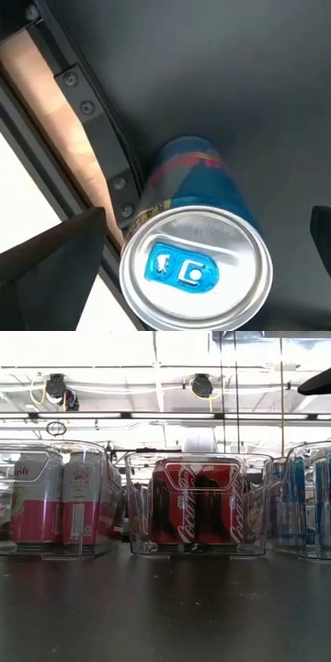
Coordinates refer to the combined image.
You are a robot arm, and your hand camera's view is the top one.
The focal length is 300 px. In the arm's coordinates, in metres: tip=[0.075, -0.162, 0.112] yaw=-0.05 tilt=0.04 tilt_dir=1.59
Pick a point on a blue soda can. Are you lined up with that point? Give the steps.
Blue soda can: at (191, 248)
Where the gripper would land: (207, 220)
Offset right in the image ≈ -0.006 m
Offset up in the image ≈ -0.003 m
Image right, in the arm's axes = (cos(yaw), sin(yaw)) = (cos(-0.05), sin(-0.05)) = (0.999, -0.050)
Image up, in the arm's axes = (-sin(yaw), cos(yaw)) = (0.050, 0.999)
Move = offset right × image right + offset up × image up = -0.006 × (0.999, -0.050) + (-0.003) × (0.050, 0.999) = (-0.006, -0.003) m
New position = tip + move = (0.075, -0.162) + (-0.006, -0.003) = (0.069, -0.165) m
Distance to move = √((-0.006)² + (-0.003)²) = 0.007 m
Lined up (within 0.02 m)? 0.007 < 0.02, so yes
